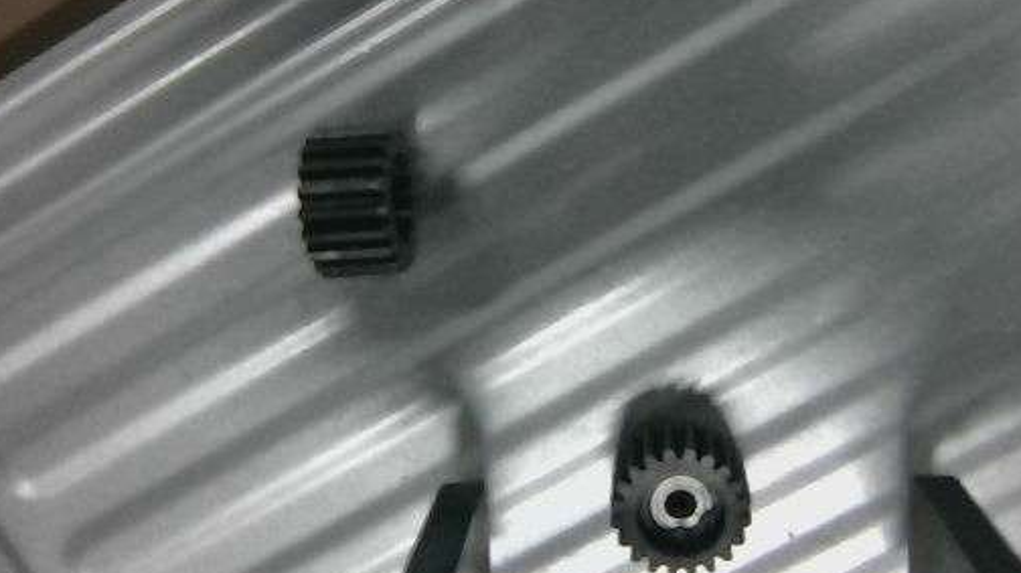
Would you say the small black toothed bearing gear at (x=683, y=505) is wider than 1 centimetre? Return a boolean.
true
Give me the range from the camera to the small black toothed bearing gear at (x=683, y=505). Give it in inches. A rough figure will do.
about 6 inches
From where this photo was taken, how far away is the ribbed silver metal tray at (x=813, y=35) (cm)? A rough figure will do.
about 14 centimetres
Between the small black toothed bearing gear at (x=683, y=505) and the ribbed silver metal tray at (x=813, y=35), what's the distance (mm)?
about 75 millimetres
